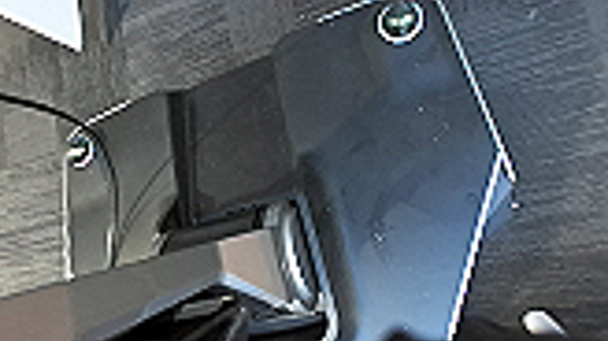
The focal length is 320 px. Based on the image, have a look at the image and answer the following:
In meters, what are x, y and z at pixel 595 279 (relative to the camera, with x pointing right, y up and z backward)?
(0.487, -0.183, -0.549)

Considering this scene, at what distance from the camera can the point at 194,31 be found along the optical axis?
78.9 cm

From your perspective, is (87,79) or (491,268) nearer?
(491,268)

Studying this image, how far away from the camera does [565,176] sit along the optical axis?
0.57 meters

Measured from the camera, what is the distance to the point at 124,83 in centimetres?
84.0

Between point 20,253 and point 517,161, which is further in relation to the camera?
point 20,253

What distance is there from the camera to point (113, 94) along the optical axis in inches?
33.43

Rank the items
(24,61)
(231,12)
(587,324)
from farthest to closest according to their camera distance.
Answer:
(24,61), (231,12), (587,324)

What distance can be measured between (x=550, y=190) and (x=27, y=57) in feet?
4.48

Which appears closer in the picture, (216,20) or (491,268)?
(491,268)

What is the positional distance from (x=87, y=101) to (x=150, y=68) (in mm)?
221

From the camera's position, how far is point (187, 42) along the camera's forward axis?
794mm

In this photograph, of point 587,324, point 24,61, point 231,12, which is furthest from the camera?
point 24,61

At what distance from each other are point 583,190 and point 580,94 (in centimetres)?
16.7

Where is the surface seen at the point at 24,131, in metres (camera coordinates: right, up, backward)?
(-0.830, 0.115, -0.931)

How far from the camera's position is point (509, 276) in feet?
1.91

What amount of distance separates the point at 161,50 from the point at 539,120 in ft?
2.77

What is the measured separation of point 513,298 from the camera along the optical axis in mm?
577

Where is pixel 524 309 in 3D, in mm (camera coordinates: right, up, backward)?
(386, -244, -571)

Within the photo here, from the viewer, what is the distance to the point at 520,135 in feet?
1.94

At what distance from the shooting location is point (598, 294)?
546mm

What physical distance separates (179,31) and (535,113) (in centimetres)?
79.3

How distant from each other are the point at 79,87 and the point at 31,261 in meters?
0.52
